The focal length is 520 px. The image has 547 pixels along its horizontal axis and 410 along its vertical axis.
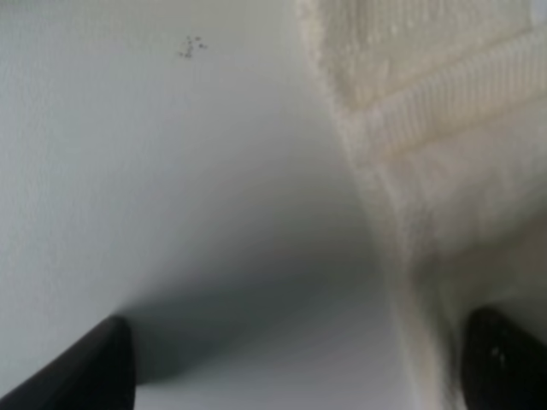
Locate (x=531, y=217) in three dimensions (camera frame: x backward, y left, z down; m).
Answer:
(-0.104, -0.051, 0.003)

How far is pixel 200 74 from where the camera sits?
0.339ft

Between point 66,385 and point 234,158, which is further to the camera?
point 234,158

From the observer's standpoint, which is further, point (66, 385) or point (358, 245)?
point (358, 245)

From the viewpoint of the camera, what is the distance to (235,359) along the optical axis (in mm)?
119

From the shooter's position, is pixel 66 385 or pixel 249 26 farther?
pixel 249 26

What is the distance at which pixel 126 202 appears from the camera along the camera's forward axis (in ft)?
0.356

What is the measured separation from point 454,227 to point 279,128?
4.0 centimetres

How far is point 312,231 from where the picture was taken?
112 millimetres

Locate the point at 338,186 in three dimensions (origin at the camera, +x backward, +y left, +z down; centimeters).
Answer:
(-11.0, -1.4, -0.3)

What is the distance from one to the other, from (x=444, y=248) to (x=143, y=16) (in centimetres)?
7.4

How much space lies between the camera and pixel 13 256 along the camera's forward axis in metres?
0.110

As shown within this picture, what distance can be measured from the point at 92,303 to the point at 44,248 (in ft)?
0.051

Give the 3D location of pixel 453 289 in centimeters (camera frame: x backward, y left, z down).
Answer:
(-10.8, -3.7, 1.8)

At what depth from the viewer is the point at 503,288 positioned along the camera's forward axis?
0.108m

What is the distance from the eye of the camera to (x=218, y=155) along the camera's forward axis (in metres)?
0.109

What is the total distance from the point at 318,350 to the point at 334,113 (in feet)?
0.178

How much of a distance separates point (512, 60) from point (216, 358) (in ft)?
0.288

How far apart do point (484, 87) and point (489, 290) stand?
0.135 feet

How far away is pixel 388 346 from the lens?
0.120 m

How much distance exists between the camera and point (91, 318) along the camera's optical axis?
0.115 meters
